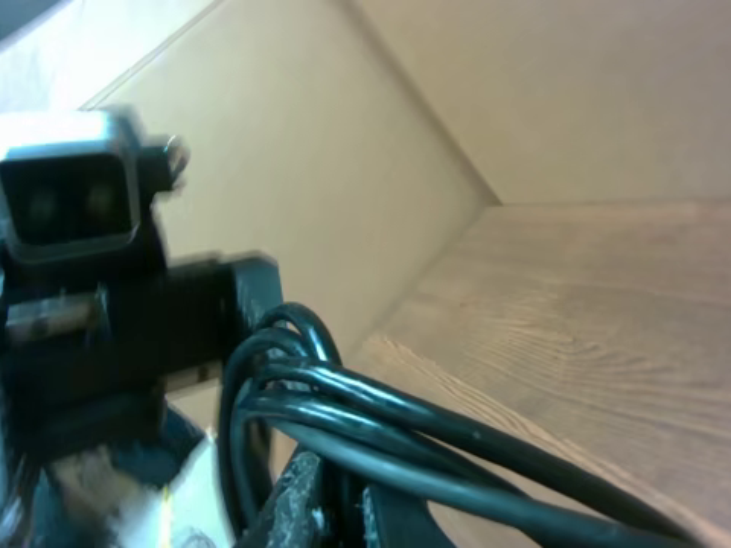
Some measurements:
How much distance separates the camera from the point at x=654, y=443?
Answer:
Approximately 46.2cm.
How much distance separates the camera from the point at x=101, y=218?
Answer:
Approximately 18.3cm.
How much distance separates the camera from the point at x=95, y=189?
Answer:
Approximately 17.5cm.
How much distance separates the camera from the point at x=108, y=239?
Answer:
Approximately 19.0cm.
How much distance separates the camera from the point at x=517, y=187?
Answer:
Approximately 97.3cm.
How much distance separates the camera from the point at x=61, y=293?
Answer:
Approximately 19.5cm.
